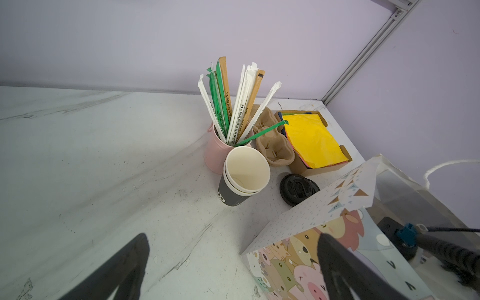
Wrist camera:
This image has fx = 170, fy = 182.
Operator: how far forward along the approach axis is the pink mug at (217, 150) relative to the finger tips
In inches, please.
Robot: 10.3 in
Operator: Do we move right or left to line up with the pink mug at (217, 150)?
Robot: left
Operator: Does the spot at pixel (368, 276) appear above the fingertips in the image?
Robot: no
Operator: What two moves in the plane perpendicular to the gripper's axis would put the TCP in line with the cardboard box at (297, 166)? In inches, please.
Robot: 7.0 in right, 6.9 in down
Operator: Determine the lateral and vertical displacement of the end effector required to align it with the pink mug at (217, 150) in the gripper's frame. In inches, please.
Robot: 1.6 in left, 3.2 in down
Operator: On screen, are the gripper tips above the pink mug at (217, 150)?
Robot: no
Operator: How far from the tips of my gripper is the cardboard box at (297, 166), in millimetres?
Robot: 429 mm
